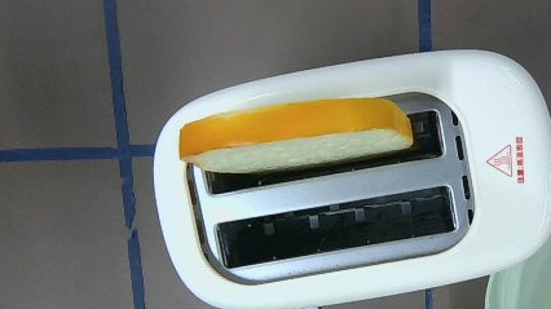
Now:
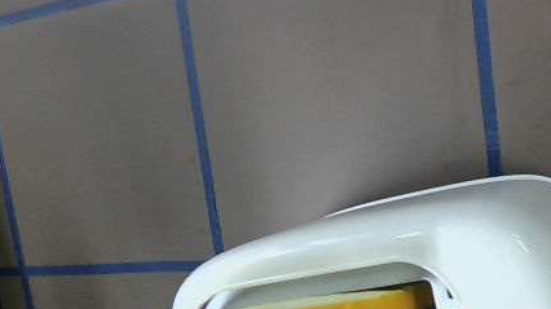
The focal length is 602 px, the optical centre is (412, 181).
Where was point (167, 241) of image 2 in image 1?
[54, 126]
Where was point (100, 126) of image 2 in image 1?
out of view
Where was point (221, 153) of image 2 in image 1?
[135, 31]
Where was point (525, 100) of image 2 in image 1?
[457, 2]
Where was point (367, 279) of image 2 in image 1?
hidden
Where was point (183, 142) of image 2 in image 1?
[86, 16]
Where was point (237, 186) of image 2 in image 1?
[151, 68]
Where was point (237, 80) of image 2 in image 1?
out of view
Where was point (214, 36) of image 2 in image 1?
out of view
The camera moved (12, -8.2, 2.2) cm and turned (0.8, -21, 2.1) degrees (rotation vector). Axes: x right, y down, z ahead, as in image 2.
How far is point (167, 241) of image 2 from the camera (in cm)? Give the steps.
Match in image 1: (54, 126)
Lens distortion: small
Without the rotation = (54, 126) rotated by (-0.8, 21, -2.1) degrees = (308, 149)
Parallax in x = 308 - 167 = 141 px
Pixels from centre = 308 - 412 = -104 px
Depth = (focal length · move right - pixels from centre · move ahead) / parallax = (602 · 12 - (-104) · 2.2) / 141 = (7224 - (-228.8)) / 141 = 7452.8 / 141 = 52.9 cm
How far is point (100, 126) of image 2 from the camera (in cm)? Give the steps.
Match in image 1: out of view, so can't triangulate
Depth by eye ≈ 53.6 cm
